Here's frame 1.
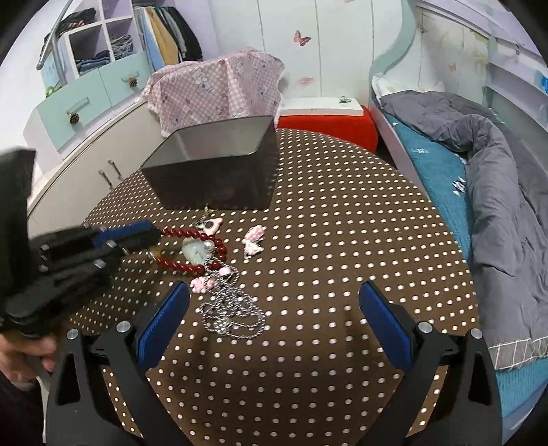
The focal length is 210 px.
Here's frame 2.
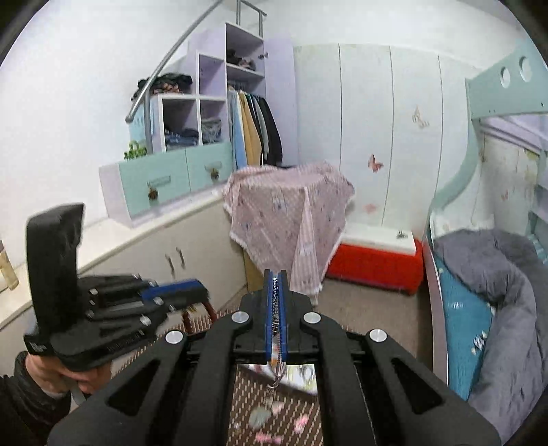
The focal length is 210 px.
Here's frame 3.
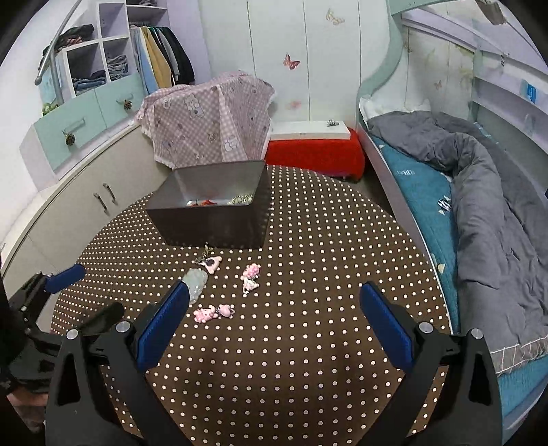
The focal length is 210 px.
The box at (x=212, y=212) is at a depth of 0.218m.
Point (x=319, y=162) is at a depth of 1.413m.
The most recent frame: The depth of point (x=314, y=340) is 0.168m.
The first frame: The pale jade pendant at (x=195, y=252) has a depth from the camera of 0.191m.
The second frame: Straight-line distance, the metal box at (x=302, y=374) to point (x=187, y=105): 1.271m.
